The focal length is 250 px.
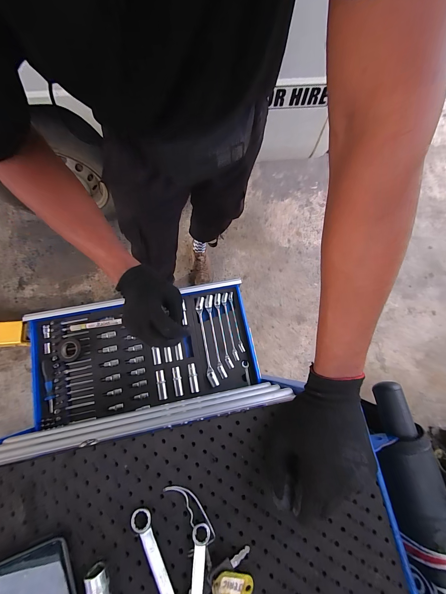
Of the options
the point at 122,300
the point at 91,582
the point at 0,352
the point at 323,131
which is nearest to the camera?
the point at 91,582

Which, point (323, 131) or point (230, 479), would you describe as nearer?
point (230, 479)

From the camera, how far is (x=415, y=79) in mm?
158

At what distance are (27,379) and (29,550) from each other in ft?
4.019

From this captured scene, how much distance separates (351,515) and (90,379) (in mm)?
644

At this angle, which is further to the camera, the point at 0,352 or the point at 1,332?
the point at 0,352

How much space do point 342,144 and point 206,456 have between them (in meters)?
0.341

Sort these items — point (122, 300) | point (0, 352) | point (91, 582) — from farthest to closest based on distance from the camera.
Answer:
point (0, 352), point (122, 300), point (91, 582)

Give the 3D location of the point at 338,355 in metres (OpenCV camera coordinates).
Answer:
(0.122, 0.063, 0.257)

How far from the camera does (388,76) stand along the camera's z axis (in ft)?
0.527

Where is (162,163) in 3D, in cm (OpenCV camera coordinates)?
(-12.2, -26.8, 51.2)

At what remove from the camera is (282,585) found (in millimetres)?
253

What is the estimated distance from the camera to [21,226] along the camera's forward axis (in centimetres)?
141.5

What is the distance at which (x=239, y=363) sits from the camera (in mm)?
701

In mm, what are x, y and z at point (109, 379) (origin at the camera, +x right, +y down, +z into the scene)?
(-310, 229, 666)

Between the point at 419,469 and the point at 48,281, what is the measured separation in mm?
1593

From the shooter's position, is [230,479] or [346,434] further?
[230,479]

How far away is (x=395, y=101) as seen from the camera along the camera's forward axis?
164mm

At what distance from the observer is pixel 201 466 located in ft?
0.921

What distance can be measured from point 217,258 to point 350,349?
3.913 feet

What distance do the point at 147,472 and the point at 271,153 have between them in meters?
1.120

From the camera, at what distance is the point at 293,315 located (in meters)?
1.337

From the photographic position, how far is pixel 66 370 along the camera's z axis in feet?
2.181
